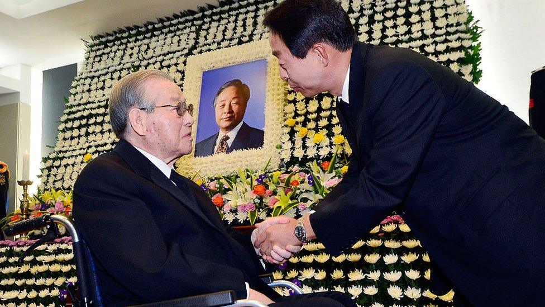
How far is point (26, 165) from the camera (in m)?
5.645
